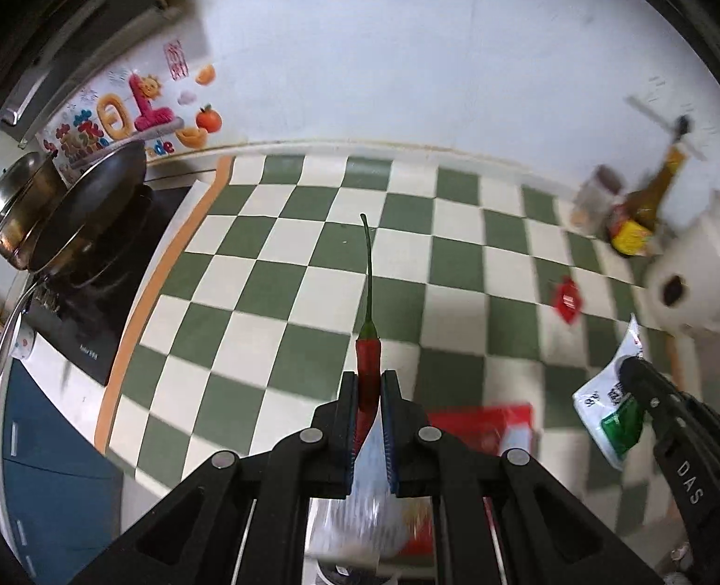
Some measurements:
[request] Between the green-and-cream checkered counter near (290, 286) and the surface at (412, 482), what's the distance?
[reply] 30.5 cm
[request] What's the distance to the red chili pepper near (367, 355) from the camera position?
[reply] 11.8 cm
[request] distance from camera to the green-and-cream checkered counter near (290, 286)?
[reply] 34.4 cm
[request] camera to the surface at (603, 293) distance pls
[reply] 32.2 cm
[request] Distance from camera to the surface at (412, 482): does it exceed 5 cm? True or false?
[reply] true
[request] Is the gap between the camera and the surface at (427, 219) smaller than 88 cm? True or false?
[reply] true
